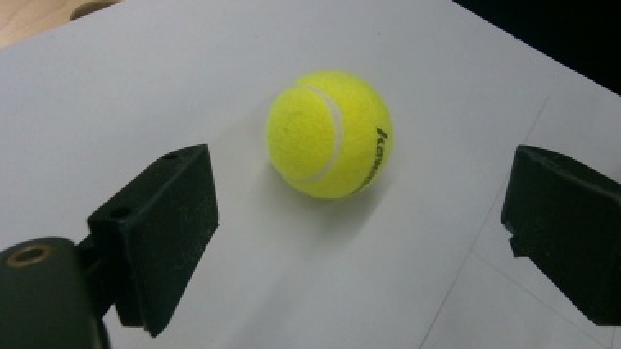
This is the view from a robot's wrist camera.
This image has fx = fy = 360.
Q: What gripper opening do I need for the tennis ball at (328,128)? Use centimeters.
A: My estimate is 6.1 cm.
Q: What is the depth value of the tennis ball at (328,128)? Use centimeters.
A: The tennis ball at (328,128) sits about 15.9 cm away.
